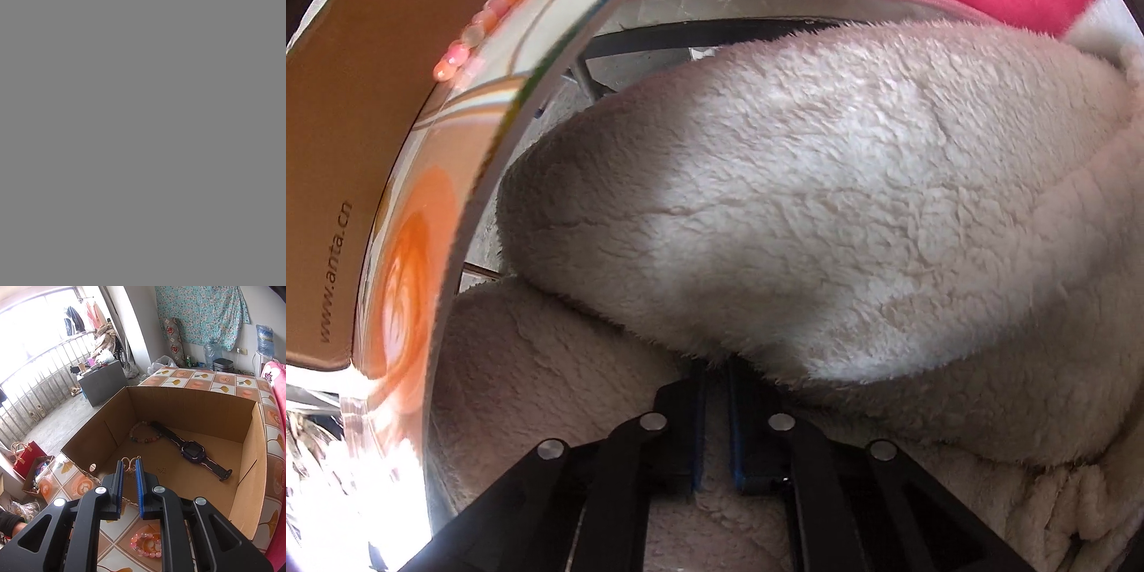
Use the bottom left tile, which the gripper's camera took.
### Q: distance between the point at (23, 375) and the desk at (77, 490)?
244 cm

### What's the z-distance of the desk at (77, 490) from the camera?
27 cm

### Need the closer of the point at (23, 375) and the point at (31, 508) to the camera.
the point at (31, 508)

### How far is the point at (219, 441) from where the picture was taken?
27 cm

